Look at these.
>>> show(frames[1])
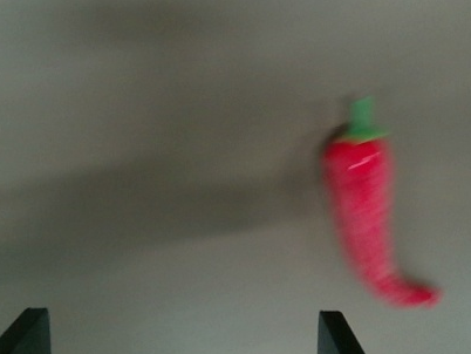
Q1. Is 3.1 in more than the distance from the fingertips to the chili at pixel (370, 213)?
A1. nope

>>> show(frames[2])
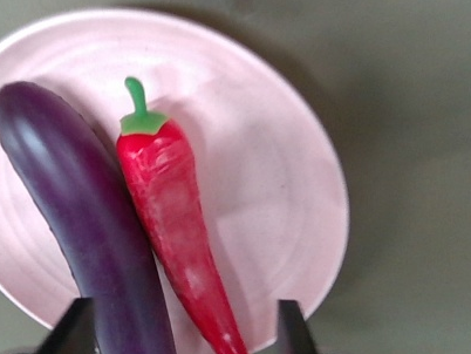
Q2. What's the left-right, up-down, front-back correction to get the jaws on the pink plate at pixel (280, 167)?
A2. right by 1.6 in / up by 1.9 in / forward by 2.1 in

